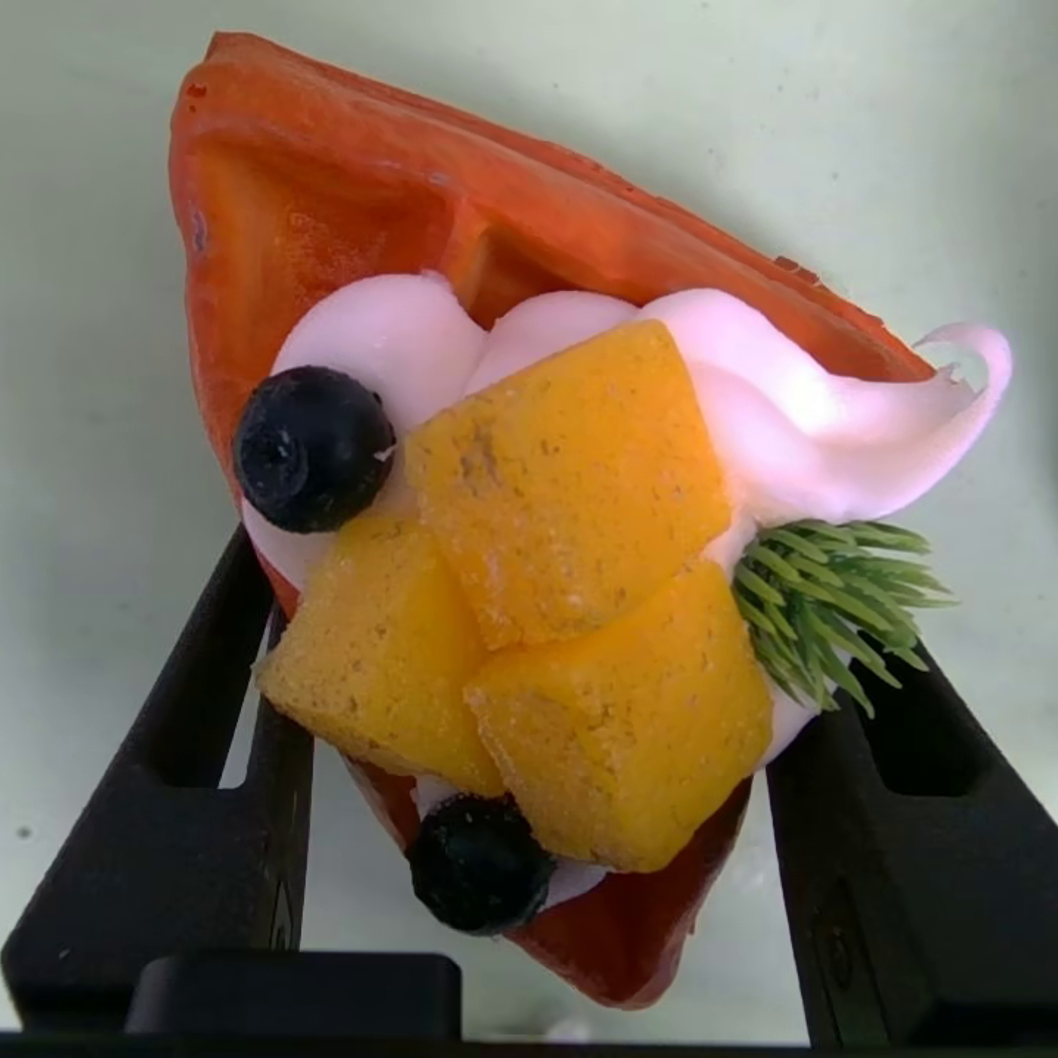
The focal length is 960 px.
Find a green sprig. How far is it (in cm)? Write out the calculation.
Pixel: (822, 589)
Edge pixels: (841, 687), (845, 523)
Size in the image = sqrt((845 - 841)**2 + (687 - 523)**2) = 164 px
True size ~ 1.4 cm
Depth = focal length * true size / size in the image = 960 * 1.4 / 164 = 8.2 cm
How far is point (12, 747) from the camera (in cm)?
14.2
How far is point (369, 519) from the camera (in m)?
0.080
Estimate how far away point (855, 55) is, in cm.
12.5
